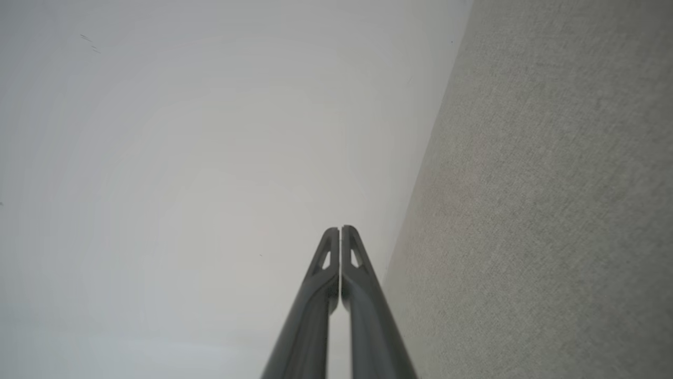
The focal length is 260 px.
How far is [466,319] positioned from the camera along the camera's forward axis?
23.7cm

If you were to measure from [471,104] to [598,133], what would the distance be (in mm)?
146

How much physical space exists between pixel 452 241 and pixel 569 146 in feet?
0.480

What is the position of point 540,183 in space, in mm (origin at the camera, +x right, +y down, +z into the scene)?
(136, -4, 171)

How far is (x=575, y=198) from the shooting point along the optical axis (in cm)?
14.5

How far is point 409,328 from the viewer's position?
0.361 meters

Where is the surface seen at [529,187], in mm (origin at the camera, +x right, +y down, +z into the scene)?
(135, -2, 180)

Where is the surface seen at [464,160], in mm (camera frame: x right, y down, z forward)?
(133, -30, 270)

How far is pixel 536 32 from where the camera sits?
19.0 cm

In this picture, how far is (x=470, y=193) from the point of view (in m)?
0.250

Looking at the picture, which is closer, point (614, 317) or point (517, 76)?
point (614, 317)

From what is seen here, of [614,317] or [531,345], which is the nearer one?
[614,317]

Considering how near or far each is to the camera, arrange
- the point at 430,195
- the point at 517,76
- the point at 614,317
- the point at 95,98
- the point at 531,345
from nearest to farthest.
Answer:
the point at 614,317, the point at 531,345, the point at 517,76, the point at 430,195, the point at 95,98

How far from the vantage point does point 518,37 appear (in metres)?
0.210

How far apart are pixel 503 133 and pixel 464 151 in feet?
0.191

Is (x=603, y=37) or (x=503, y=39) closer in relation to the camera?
(x=603, y=37)

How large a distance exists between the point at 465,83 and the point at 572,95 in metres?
0.154

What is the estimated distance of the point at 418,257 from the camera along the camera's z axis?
0.360 metres

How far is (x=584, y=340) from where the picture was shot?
134 mm

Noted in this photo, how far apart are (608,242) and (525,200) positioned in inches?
2.28

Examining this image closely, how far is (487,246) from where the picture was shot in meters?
0.218

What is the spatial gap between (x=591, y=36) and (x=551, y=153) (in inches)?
2.76

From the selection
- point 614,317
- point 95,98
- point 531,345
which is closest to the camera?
point 614,317
